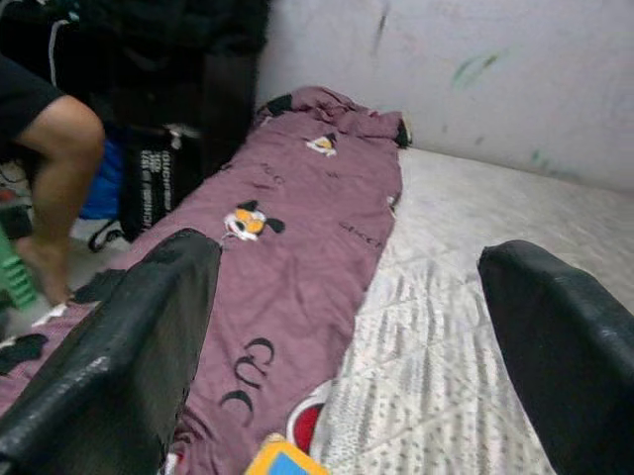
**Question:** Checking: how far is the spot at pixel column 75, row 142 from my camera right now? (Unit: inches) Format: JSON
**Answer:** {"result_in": 33.7}

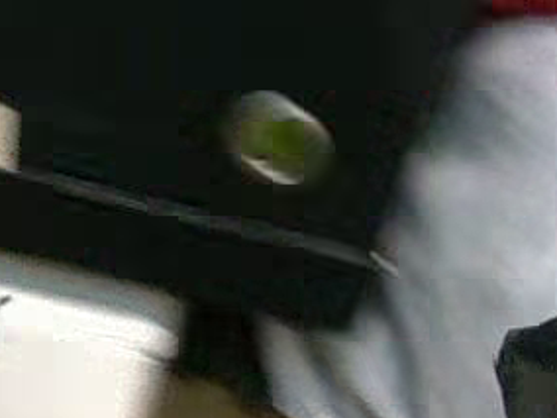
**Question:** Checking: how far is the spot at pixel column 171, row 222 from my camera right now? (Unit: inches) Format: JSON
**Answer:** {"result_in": 9.7}

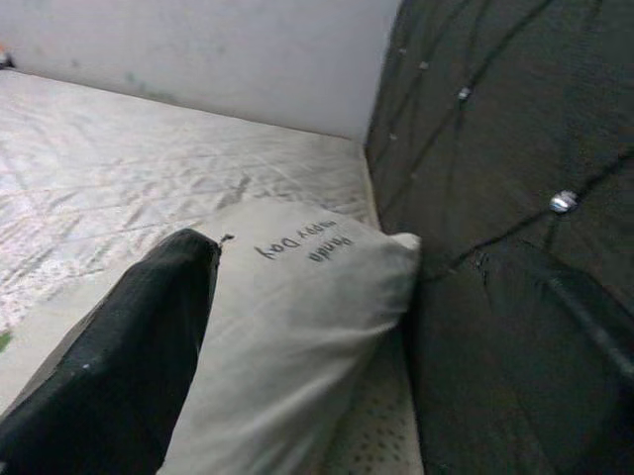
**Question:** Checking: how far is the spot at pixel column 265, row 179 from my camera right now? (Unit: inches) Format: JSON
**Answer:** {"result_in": 41.2}

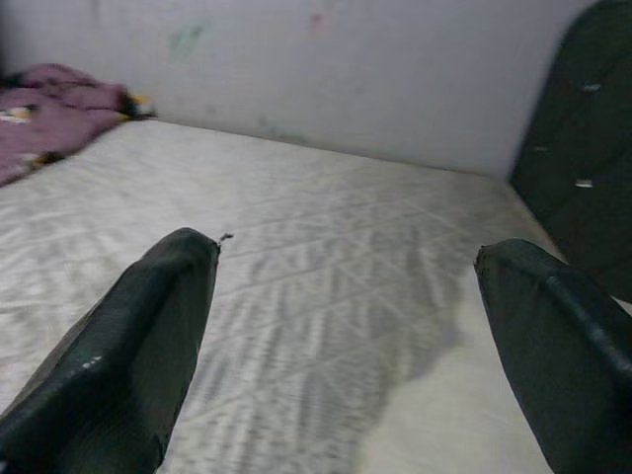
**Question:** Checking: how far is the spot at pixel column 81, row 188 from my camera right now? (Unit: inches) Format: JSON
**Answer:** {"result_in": 37.0}

